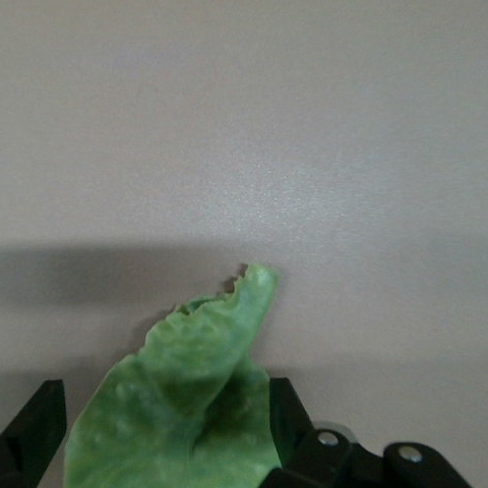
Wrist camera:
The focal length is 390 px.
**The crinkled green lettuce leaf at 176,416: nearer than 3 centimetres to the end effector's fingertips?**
Yes.

